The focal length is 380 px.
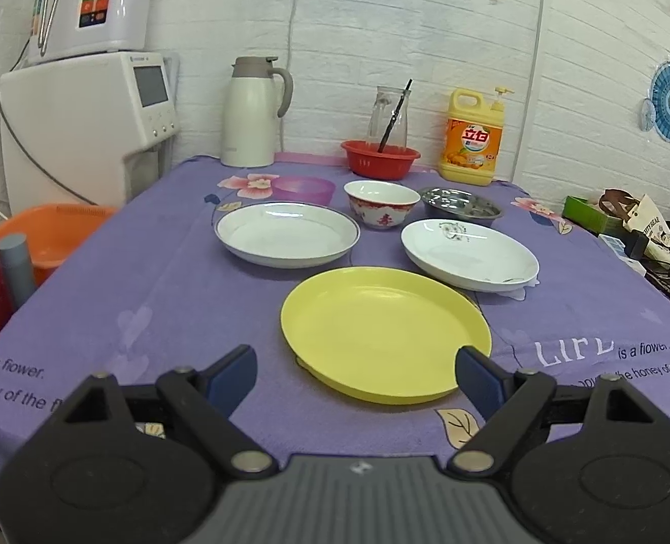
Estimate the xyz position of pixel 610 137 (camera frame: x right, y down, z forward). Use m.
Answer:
(0.899, -0.442, 0.943)

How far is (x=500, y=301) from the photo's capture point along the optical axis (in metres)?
0.40

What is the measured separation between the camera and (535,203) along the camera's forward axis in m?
0.80

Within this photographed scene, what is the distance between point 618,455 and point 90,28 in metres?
0.96

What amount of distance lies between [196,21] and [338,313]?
0.86 meters

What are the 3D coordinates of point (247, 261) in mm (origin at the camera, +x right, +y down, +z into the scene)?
(-101, -12, 428)

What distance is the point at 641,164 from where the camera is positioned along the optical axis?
38.80 inches

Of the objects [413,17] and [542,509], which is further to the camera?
[413,17]

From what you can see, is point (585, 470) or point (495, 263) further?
point (495, 263)

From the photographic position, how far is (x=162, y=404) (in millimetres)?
87

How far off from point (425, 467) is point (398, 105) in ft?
2.69

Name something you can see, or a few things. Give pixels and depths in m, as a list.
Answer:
- purple flowered tablecloth (160,288): 0.363 m
- white brick wall (353,24): 0.799 m

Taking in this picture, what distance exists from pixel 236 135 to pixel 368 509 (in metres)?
0.85

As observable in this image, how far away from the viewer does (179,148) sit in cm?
92.0

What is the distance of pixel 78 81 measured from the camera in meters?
0.60

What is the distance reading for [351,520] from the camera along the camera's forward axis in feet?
0.15

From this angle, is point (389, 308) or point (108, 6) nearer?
point (389, 308)

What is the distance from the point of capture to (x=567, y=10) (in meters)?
0.75
